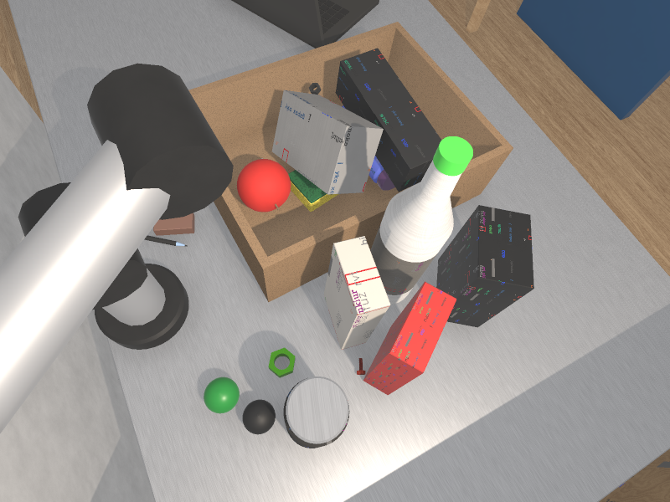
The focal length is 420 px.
Question: Which sits closer to the camera, point 494,32 or the bottle near 419,221, in this frame?
Answer: the bottle near 419,221

Question: Please verify whether the lens is less than 50 inches from point 159,231. Yes or no?
Answer: yes

Question: The box near 390,113 and point 233,497: which of them is farther from the lens?
Answer: the box near 390,113

Question: am i right that point 477,388 is further from camera than point 89,327
Yes or no?
Answer: no

Question: which of point 404,285 and point 244,51 does the camera see from farther away
Answer: point 244,51

